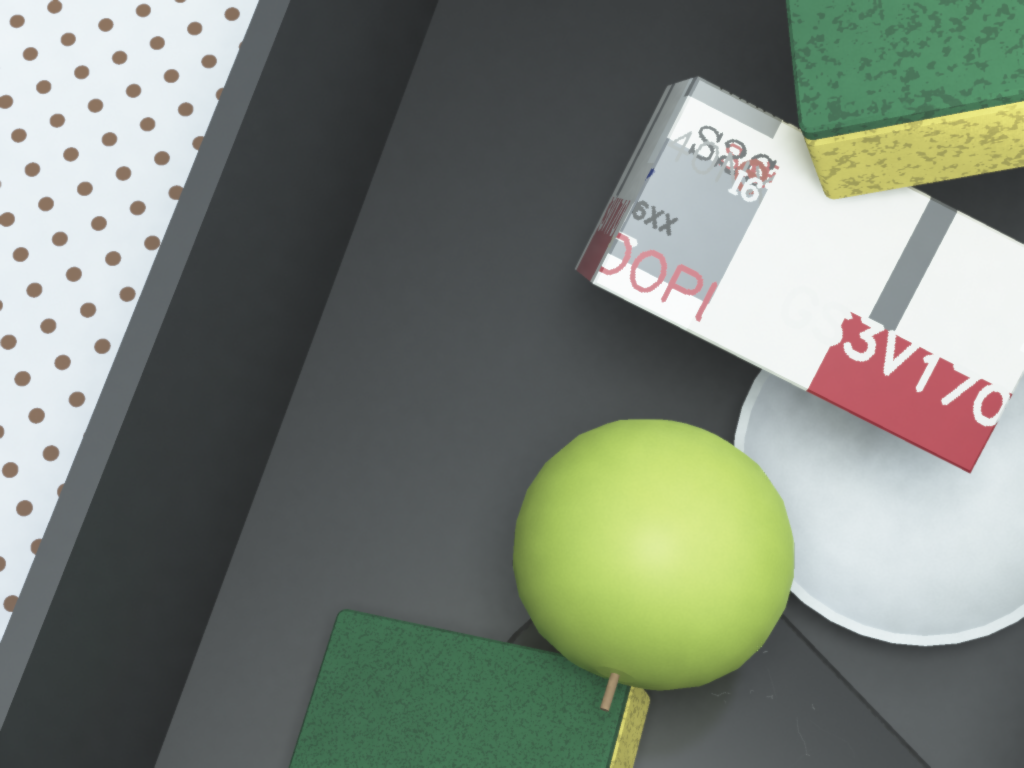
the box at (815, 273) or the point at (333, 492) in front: the box at (815, 273)
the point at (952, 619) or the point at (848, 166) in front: the point at (848, 166)
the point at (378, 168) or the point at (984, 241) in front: the point at (984, 241)
